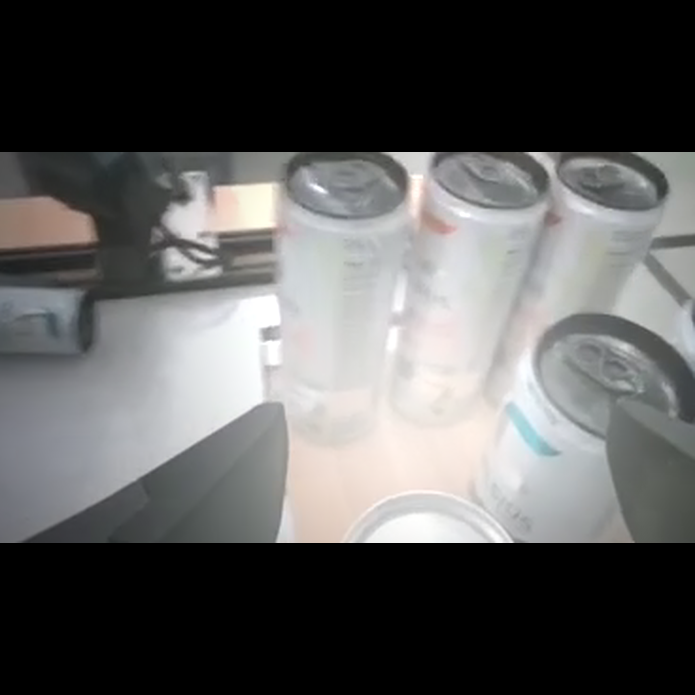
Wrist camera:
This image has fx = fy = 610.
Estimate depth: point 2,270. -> Approx. 24.7 inches
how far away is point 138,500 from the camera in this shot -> Approx. 2.8 inches
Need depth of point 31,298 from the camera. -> Approx. 21.2 inches
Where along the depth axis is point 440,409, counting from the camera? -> Approx. 13.7 inches
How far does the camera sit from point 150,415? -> Approx. 21.1 inches
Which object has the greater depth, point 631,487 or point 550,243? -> Point 550,243
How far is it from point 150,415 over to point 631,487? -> Approx. 19.3 inches
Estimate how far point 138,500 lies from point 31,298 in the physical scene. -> Approx. 20.9 inches
